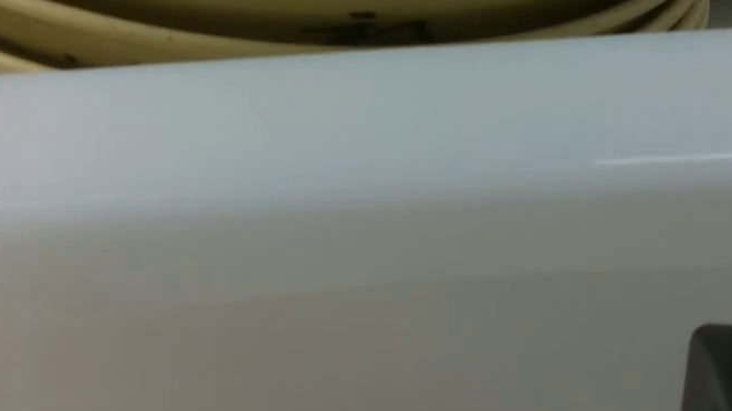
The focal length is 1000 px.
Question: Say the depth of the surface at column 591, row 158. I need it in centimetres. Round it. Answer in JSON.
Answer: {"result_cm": 12}

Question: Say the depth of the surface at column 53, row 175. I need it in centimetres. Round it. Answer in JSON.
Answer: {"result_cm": 13}

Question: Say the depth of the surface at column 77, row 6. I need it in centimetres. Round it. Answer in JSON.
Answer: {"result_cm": 18}

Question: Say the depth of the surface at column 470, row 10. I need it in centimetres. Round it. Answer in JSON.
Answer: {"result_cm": 17}

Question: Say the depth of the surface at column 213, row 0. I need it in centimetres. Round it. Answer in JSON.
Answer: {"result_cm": 17}

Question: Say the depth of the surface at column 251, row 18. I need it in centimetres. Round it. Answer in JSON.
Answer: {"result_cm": 17}

